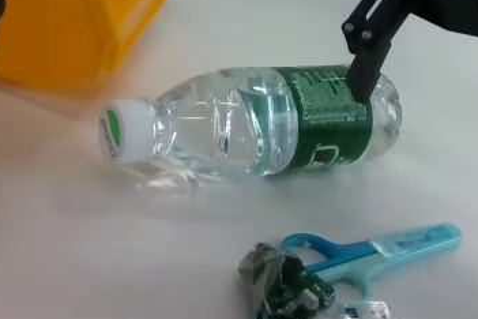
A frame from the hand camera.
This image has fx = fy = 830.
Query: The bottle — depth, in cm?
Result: Roughly 43.2 centimetres
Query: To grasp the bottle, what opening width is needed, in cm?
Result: Roughly 5.9 centimetres
